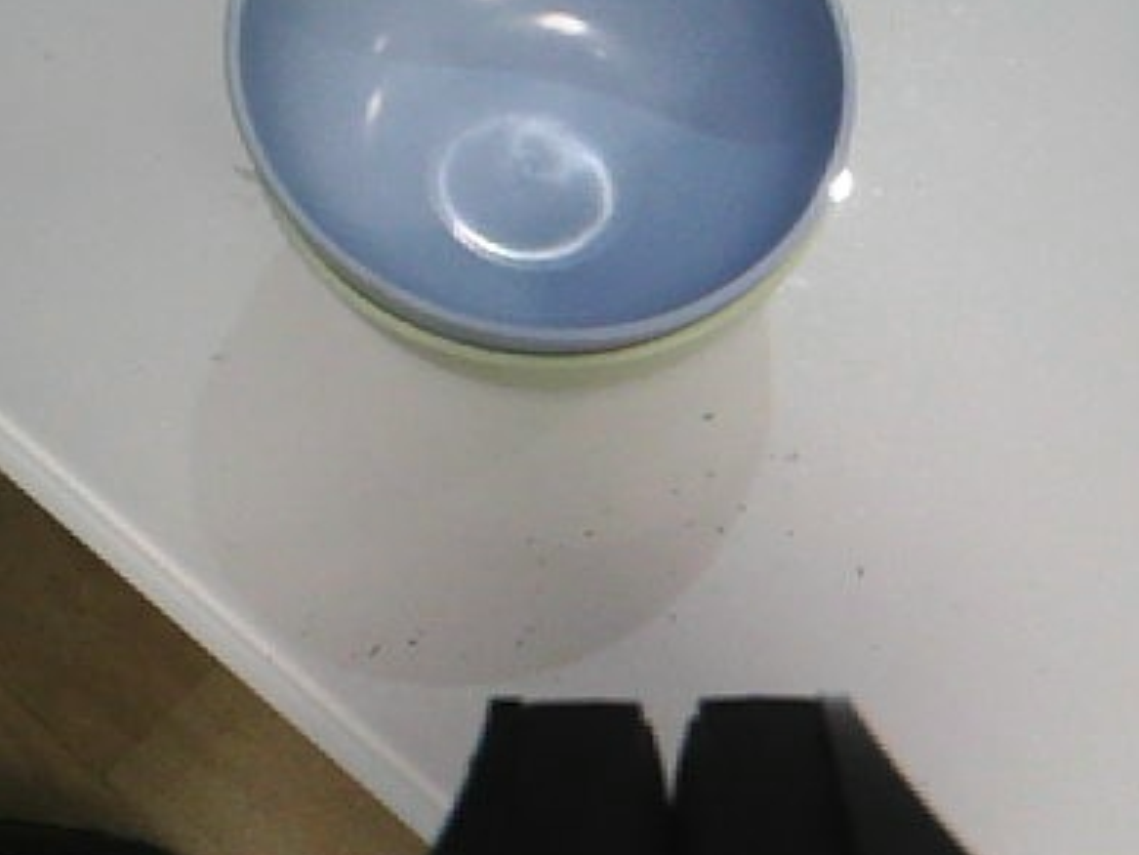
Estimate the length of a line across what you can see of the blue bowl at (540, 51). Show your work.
Real span: about 13.3 cm
Edges: (229, 76), (847, 76)
Apparent span = 847 - 229 = 618 px
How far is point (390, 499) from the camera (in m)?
0.346
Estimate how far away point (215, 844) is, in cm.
98.1
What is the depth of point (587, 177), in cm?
36.4
